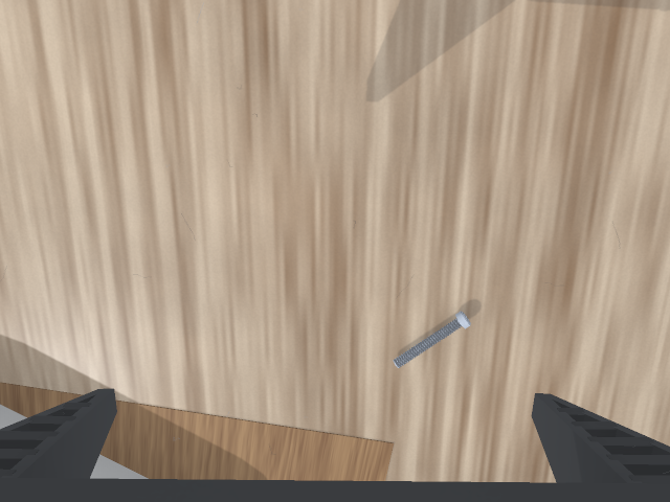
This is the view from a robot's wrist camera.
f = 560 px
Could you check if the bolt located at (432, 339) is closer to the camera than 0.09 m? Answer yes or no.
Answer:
no
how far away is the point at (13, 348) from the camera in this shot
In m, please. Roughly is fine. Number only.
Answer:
0.22
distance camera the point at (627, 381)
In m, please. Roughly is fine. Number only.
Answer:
0.21
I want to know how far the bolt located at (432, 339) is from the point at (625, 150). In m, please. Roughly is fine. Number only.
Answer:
0.09
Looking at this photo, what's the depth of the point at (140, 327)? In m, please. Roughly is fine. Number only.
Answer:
0.21
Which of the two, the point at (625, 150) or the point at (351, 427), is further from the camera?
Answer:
point at (351, 427)
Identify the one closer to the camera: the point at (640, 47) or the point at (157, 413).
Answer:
point at (640, 47)
